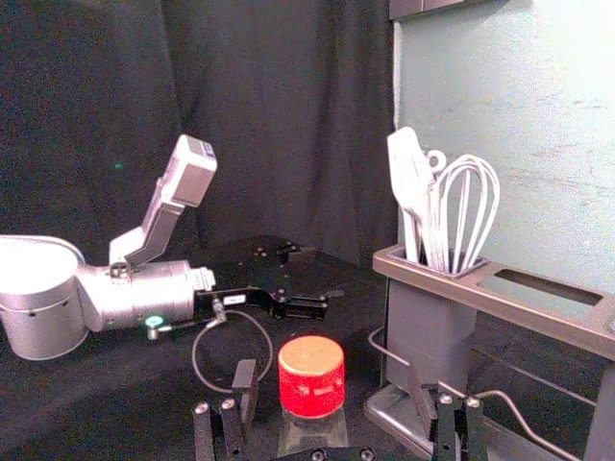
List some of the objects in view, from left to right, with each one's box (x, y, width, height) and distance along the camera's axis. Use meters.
1. clear bottle with red cap: [278, 336, 71, 121]; 0.155 m
2. gray utensil rack: [366, 245, 249, 216]; 0.288 m

